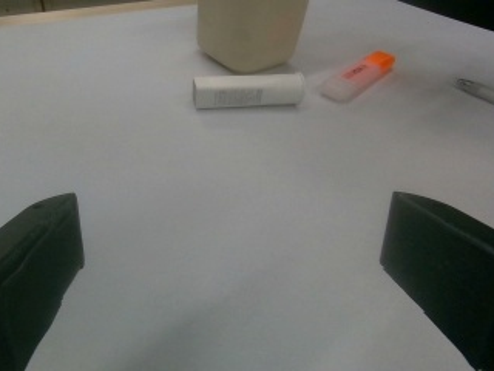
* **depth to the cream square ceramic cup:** 28.1 cm
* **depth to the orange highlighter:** 30.3 cm
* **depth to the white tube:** 26.0 cm
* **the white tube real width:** 2.4 cm
